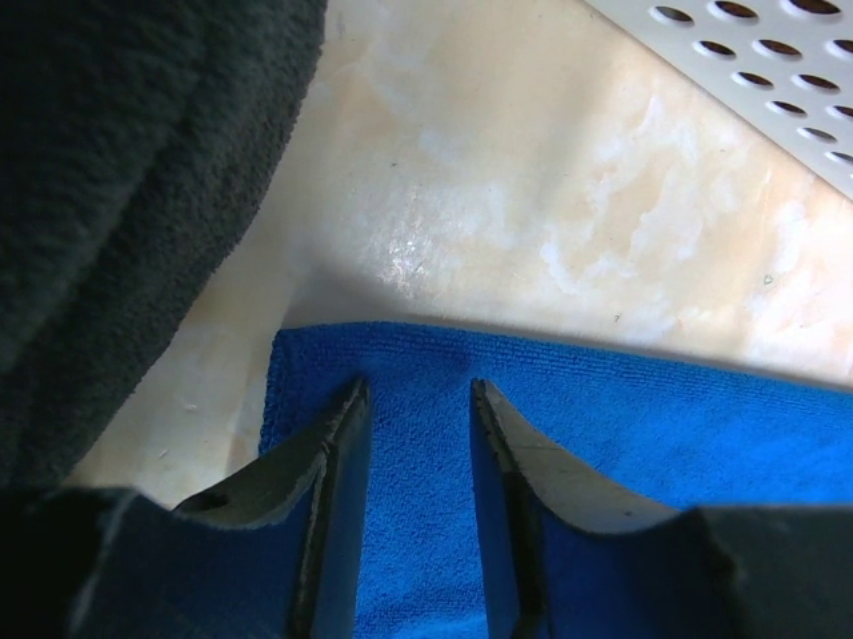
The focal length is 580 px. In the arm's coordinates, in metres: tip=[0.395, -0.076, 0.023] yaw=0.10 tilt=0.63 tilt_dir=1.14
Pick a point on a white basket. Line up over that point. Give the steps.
White basket: at (843, 72)
Going straight down, the gripper lands at: (412, 386)
Gap right in the image ≈ 0.070 m
Gap up in the image ≈ 0.075 m
Image right, in the arm's axes = (cos(yaw), sin(yaw)) = (cos(0.10), sin(0.10)) = (0.995, 0.100)
Image up, in the arm's axes = (-sin(yaw), cos(yaw)) = (-0.100, 0.995)
Move = gap right * image right + gap up * image up = 0.070 * (0.995, 0.100) + 0.075 * (-0.100, 0.995) = (0.062, 0.082) m
Target = tip + move = (0.395, -0.076) + (0.062, 0.082) = (0.457, 0.006) m
Distance to move = sqrt(0.062^2 + 0.082^2) = 0.103 m
Lined up to begin with (within 0.02 m)? 0.103 >= 0.02, so no
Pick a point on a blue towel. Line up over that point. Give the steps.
Blue towel: at (701, 433)
Going straight down, the gripper lands at: (412, 386)
Gap right in the image ≈ 0.110 m
Gap up in the image ≈ -0.038 m
Image right, in the arm's axes = (cos(yaw), sin(yaw)) = (cos(0.10), sin(0.10)) = (0.995, 0.100)
Image up, in the arm's axes = (-sin(yaw), cos(yaw)) = (-0.100, 0.995)
Move = gap right * image right + gap up * image up = 0.110 * (0.995, 0.100) + (-0.038) * (-0.100, 0.995) = (0.113, -0.027) m
Target = tip + move = (0.395, -0.076) + (0.113, -0.027) = (0.508, -0.103) m
Distance to move = sqrt(0.113^2 + (-0.027)^2) = 0.116 m
Lined up to begin with (within 0.02 m)? 0.116 >= 0.02, so no
